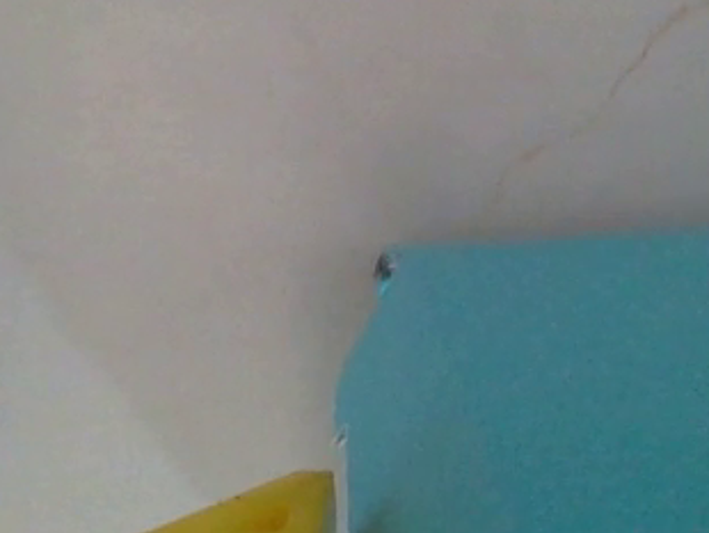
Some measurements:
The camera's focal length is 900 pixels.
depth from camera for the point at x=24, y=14 21.9 cm
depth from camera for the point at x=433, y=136 21.8 cm
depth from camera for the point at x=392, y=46 21.6 cm
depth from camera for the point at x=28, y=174 22.3 cm
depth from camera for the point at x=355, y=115 21.8 cm
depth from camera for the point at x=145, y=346 22.7 cm
